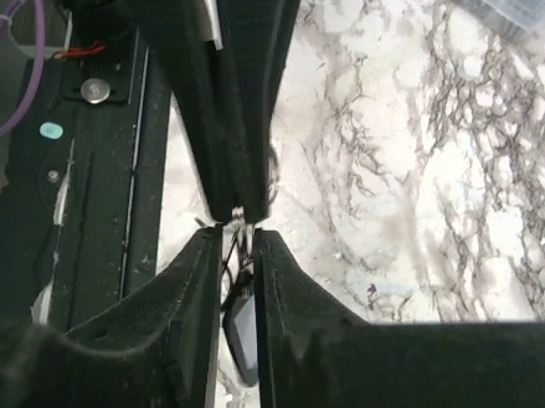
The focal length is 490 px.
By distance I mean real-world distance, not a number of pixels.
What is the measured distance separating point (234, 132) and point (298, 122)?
416 mm

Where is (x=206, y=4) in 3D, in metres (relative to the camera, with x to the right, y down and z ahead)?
(-0.014, -0.043, 0.103)

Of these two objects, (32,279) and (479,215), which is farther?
(479,215)

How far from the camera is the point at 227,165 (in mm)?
126

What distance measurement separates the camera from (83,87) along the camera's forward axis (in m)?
0.50

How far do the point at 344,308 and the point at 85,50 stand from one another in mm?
512

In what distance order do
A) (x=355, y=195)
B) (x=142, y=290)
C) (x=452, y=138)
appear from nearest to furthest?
(x=142, y=290) → (x=355, y=195) → (x=452, y=138)

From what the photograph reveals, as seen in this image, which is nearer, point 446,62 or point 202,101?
point 202,101

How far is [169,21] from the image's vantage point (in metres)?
0.10

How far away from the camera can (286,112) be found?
529mm

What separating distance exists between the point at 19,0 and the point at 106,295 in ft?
1.15

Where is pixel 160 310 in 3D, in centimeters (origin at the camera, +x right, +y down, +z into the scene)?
(-1.9, 1.8, 8.5)

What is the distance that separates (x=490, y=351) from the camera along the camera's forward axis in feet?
0.11

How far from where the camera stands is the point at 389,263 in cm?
49.1

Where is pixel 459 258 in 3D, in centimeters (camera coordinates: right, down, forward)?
(19.0, 5.5, 50.1)

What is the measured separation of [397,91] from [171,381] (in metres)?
0.53

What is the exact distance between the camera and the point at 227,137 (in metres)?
0.12

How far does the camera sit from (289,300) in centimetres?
8.9

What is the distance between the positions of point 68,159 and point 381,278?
334 millimetres

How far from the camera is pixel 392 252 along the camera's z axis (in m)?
0.50

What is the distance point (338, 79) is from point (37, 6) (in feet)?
1.03

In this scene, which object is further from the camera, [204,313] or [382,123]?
[382,123]

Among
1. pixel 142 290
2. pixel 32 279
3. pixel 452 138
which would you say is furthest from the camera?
pixel 452 138
